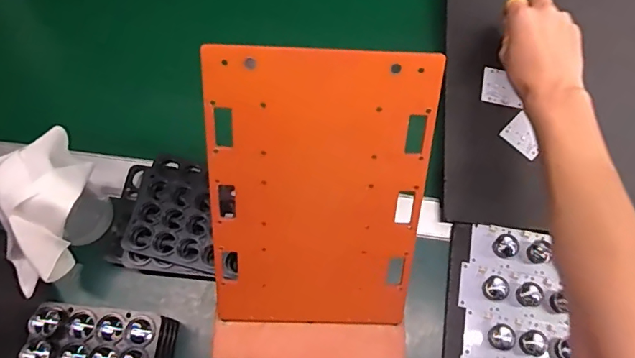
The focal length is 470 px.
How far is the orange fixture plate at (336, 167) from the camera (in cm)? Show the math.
Endpoints: (322, 50), (322, 322)
Real size ≈ 20.8 cm
Size in the image = 322 − 50 = 272 px
Distance = focal length × real size / size in the image = 470 × 20.8 / 272 = 35.9 cm
